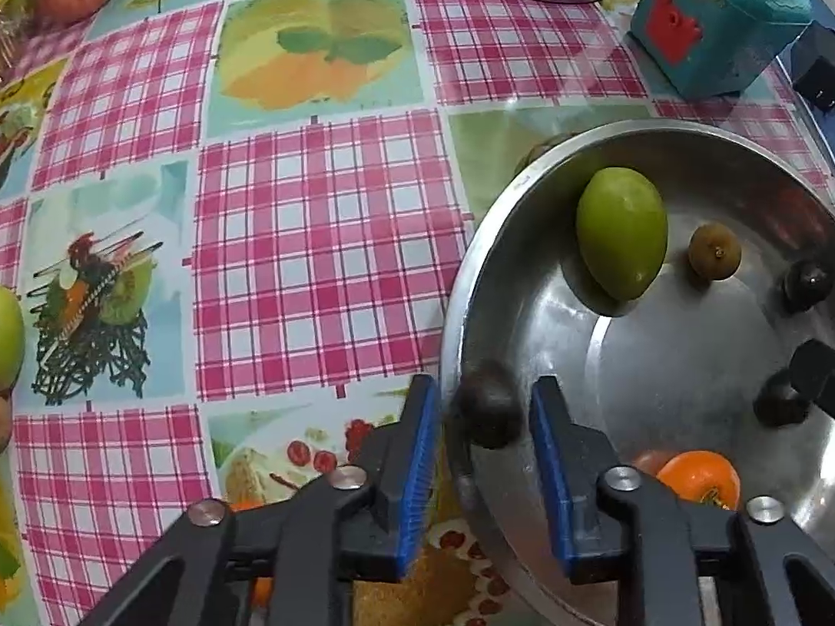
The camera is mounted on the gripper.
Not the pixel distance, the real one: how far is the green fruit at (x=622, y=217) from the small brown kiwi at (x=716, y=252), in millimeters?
It comes to 54mm.

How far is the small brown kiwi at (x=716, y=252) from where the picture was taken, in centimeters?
Looks like 19.1cm.

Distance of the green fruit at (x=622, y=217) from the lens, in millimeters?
About 175mm from the camera.

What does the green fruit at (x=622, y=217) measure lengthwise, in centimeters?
It comes to about 5.4cm.

